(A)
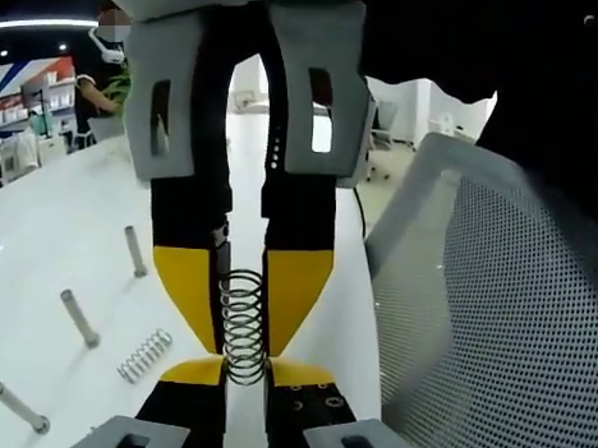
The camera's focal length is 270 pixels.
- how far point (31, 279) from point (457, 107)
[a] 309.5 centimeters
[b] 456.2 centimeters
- [b]
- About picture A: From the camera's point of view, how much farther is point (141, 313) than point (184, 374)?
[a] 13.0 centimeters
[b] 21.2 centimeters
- [a]
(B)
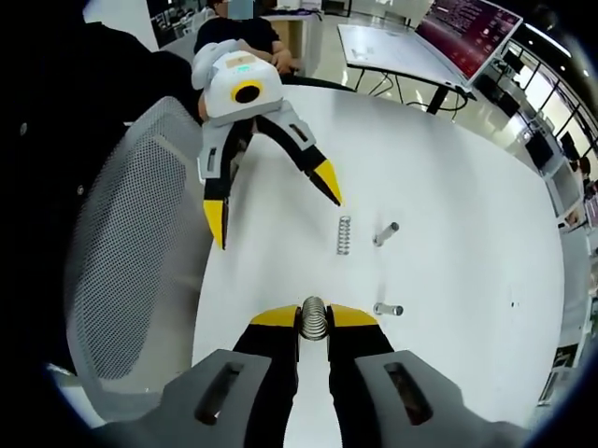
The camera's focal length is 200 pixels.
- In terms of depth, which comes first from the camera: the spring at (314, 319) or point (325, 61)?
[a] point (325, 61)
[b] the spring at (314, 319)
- [b]
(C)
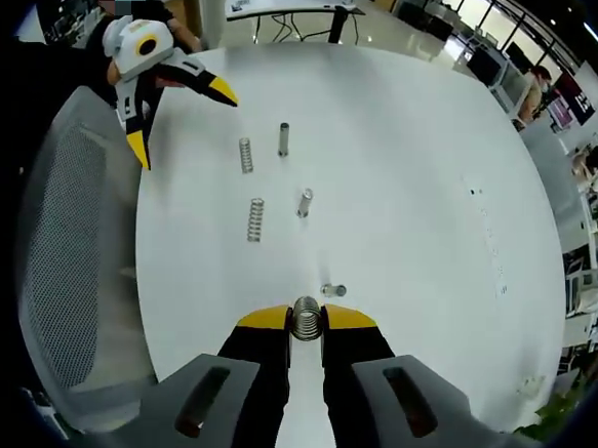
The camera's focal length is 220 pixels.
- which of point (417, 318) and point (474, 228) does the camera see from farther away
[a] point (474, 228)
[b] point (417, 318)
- [a]
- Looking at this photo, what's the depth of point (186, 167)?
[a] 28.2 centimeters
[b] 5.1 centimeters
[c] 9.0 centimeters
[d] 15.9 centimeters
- [a]
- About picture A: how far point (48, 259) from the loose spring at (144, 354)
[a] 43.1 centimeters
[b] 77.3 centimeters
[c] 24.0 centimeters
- [c]
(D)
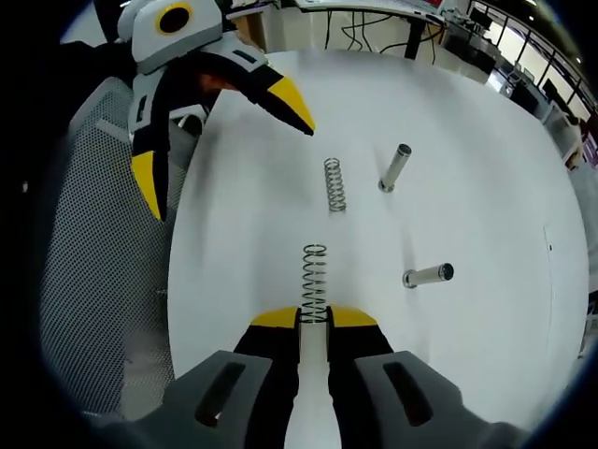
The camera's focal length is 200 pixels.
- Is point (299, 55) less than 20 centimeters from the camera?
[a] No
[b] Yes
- [a]
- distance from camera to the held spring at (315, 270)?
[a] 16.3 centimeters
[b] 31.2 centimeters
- [a]
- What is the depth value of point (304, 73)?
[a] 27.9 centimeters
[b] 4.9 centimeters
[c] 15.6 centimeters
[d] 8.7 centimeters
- [a]
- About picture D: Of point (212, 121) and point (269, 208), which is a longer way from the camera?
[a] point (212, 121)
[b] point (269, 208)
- [a]
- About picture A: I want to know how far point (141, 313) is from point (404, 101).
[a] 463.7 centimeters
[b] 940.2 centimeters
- [a]
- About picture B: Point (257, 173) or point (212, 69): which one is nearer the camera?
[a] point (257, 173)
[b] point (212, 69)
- [b]
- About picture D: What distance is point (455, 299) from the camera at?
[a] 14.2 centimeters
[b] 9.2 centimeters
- [a]
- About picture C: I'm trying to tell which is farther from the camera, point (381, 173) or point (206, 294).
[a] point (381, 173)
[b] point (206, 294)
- [a]
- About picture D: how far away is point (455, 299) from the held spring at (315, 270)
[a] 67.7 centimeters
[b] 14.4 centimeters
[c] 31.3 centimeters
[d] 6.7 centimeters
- [b]
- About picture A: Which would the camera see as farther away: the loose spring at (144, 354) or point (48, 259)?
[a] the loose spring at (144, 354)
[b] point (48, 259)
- [b]
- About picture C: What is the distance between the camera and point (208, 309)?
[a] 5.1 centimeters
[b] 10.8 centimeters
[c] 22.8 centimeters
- [c]
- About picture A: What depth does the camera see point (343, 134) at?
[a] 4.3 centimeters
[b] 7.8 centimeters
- [b]
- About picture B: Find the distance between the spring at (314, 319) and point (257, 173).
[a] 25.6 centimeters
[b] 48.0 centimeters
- [a]
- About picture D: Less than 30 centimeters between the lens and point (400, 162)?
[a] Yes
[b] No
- [a]
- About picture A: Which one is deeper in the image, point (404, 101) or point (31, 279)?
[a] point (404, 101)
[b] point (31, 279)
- [a]
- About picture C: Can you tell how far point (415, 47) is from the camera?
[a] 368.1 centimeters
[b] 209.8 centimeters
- [b]
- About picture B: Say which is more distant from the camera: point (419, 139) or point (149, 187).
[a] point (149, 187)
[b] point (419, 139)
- [b]
